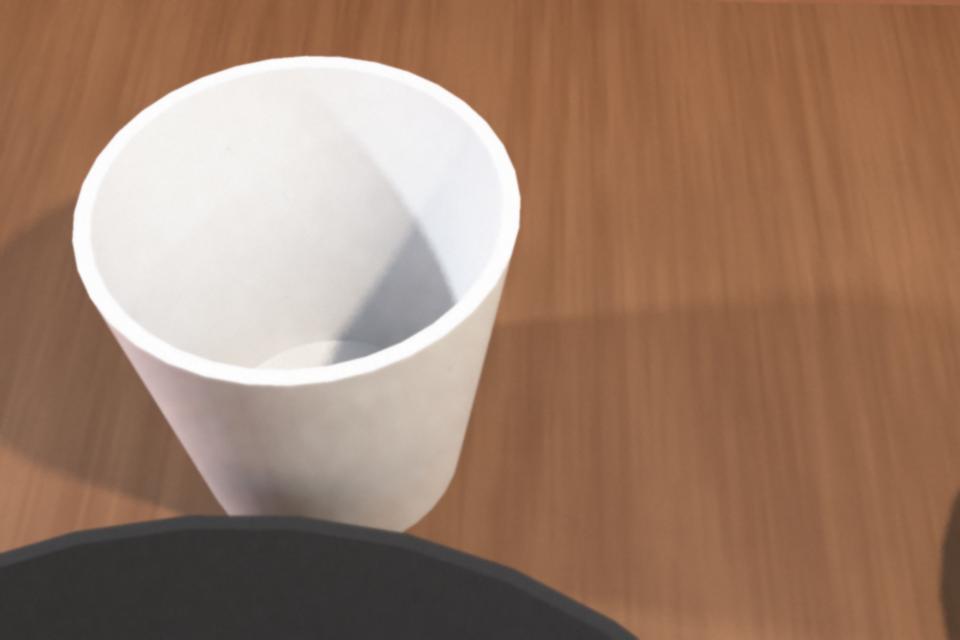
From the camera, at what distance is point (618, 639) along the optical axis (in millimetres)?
266

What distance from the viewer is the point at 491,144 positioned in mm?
295

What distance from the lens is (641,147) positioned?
0.41 meters

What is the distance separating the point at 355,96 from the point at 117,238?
5.7cm

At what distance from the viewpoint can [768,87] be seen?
421mm

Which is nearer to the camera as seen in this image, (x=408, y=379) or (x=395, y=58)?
(x=408, y=379)

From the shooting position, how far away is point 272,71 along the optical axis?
1.014ft

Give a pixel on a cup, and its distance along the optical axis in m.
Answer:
[306, 274], 0.346 m

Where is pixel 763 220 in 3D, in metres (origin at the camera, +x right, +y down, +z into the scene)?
(0.074, -0.026, 0.389)

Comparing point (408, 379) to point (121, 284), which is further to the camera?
point (121, 284)

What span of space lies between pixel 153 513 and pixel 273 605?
0.198 feet

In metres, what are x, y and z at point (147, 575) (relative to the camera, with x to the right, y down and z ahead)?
(-0.063, 0.048, 0.283)

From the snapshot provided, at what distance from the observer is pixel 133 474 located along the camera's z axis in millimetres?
342

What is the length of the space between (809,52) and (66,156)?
210 millimetres

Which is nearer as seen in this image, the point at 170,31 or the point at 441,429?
the point at 441,429

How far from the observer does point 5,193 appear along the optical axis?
0.40m

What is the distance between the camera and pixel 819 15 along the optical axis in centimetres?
44.0

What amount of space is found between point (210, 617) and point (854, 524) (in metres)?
0.14
